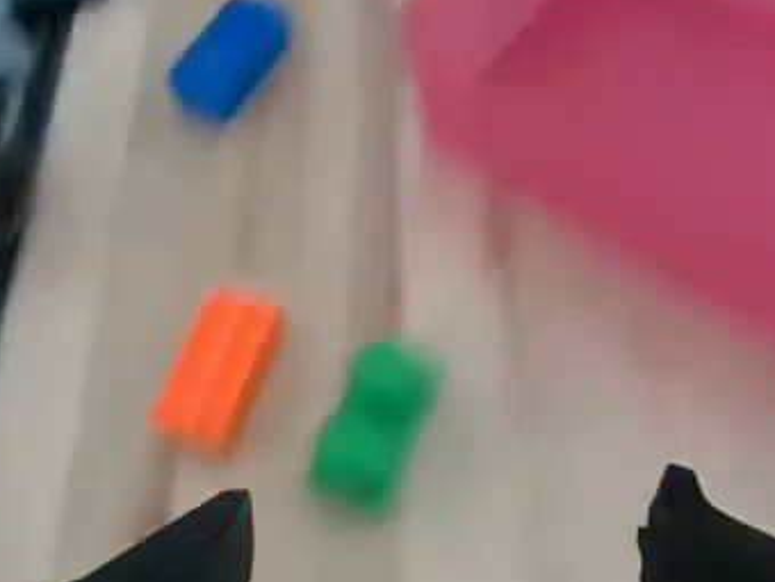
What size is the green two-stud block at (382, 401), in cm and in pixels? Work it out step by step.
Real size ~ 6.2 cm
Edges: (342, 499), (406, 346)
Size in pixels = sqrt((406 - 342)**2 + (499 - 346)**2) = 166 px
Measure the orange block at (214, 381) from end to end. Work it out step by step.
Real size ~ 7.0 cm
Edges: (185, 445), (255, 293)
Size in pixels = sqrt((255 - 185)**2 + (445 - 293)**2) = 167 px
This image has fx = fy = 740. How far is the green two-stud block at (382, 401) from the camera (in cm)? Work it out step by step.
Distance = focal length * real size / size in pixels = 740 * 6.2 / 166 = 27.6 cm
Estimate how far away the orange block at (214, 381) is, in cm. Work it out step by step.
Distance = focal length * real size / size in pixels = 740 * 7.0 / 167 = 31.0 cm
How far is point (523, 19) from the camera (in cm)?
37.6
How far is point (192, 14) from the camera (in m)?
0.41
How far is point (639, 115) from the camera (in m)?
0.35
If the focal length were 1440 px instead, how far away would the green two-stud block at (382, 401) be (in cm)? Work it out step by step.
Distance = focal length * real size / size in pixels = 1440 * 6.2 / 166 = 53.8 cm
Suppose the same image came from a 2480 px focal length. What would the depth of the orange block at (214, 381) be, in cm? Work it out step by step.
Distance = focal length * real size / size in pixels = 2480 * 7.0 / 167 = 104.0 cm
